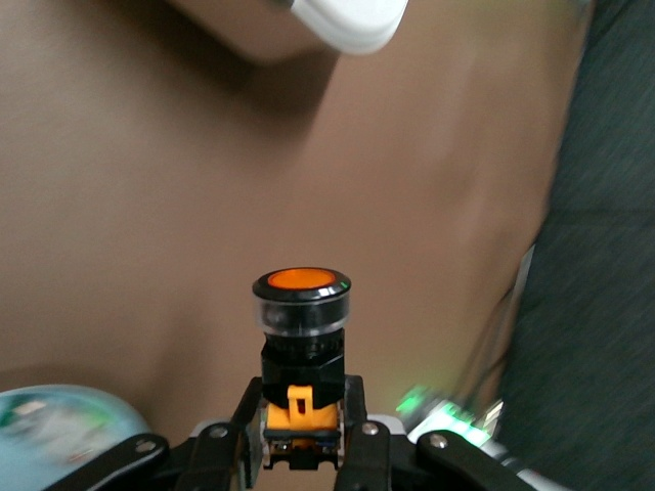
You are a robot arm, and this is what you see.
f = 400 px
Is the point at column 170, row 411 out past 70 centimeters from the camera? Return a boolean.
False
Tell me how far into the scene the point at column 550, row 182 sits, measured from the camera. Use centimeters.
Approximately 80.6 centimeters
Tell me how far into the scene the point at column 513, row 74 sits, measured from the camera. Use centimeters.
Approximately 68.6 centimeters
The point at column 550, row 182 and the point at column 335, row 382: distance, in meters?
Approximately 0.824 meters
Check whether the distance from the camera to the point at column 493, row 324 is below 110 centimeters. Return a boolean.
True
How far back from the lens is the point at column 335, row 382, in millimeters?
Approximately 137 millimeters
